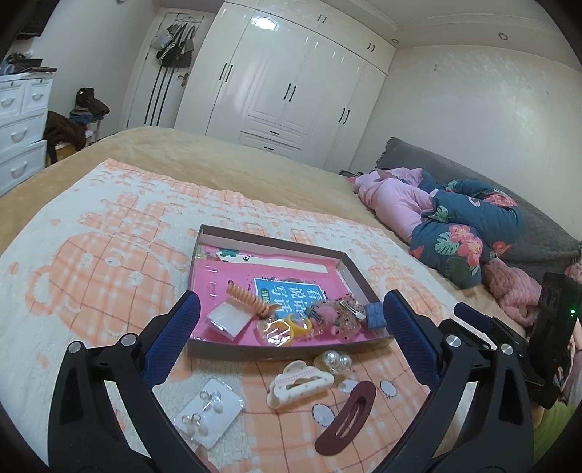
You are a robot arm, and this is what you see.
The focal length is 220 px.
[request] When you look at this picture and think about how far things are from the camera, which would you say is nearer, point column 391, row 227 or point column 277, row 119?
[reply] Going with point column 391, row 227.
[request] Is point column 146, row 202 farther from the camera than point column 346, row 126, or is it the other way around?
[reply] Point column 346, row 126 lies farther out.
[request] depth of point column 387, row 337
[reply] Somewhere near 0.28 metres.
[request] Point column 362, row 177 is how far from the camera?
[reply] I'd estimate 1.55 metres.
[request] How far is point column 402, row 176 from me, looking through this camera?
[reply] Maybe 1.59 metres.
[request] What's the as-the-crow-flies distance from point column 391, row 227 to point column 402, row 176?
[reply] Estimated: 0.86 metres.
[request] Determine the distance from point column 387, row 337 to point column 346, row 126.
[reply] Looks like 2.98 metres.
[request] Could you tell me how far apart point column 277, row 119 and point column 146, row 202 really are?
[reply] Roughly 2.43 metres in a straight line.
